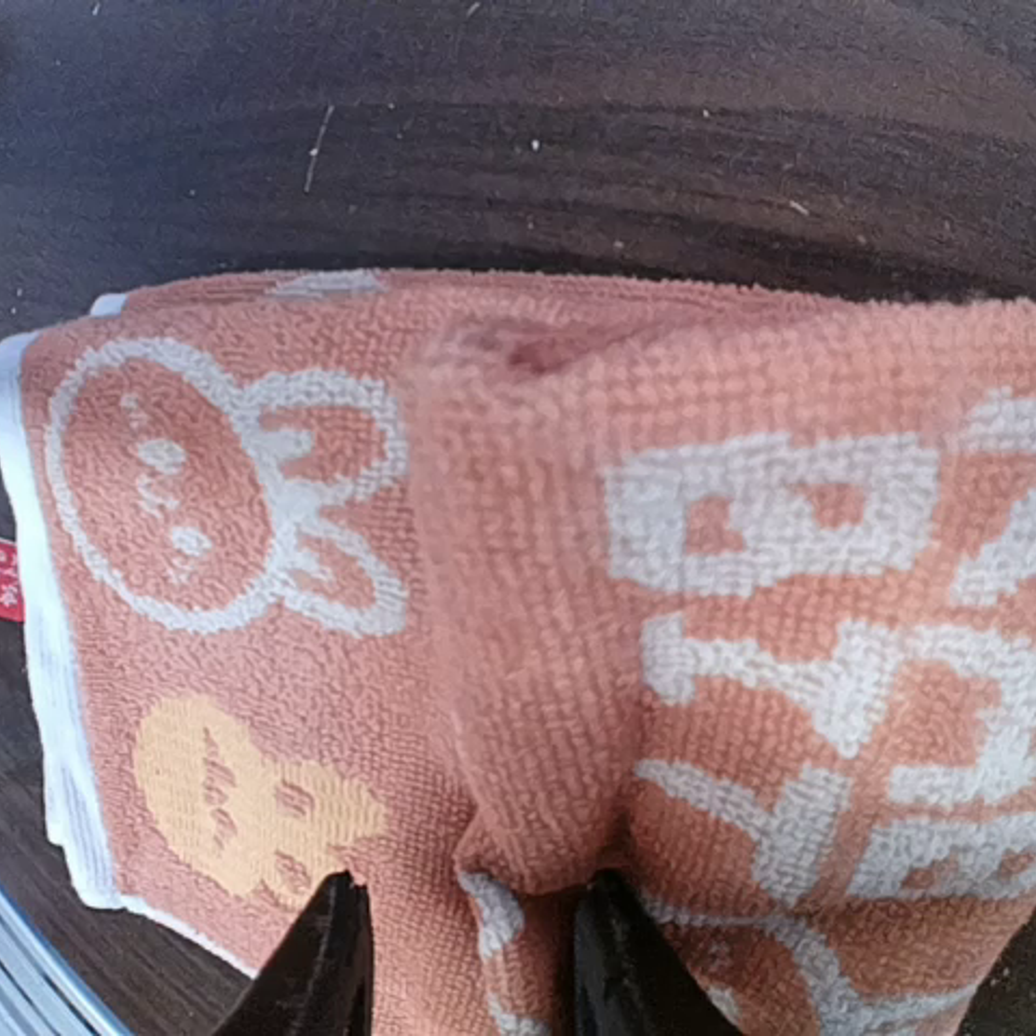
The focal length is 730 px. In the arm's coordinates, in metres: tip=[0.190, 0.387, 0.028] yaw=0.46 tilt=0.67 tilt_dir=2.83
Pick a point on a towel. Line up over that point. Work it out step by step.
Towel: pixel (471, 592)
Going straight down, the gripper lands at: (471, 905)
Gap right in the image ≈ 0.016 m
Gap up in the image ≈ 0.047 m
Image right, in the arm's axes = (cos(yaw), sin(yaw)) = (cos(0.46), sin(0.46)) = (0.896, 0.444)
Image up, in the arm's axes = (-sin(yaw), cos(yaw)) = (-0.444, 0.896)
Move = gap right · image right + gap up · image up = 0.016 · (0.896, 0.444) + 0.047 · (-0.444, 0.896) = (-0.007, 0.049) m
Target = tip + move = (0.190, 0.387) + (-0.007, 0.049) = (0.183, 0.436) m
Distance to move = √((-0.007)² + 0.049²) = 0.049 m
Lined up before moving (within 0.02 m)? 0.049 ≥ 0.02, so no
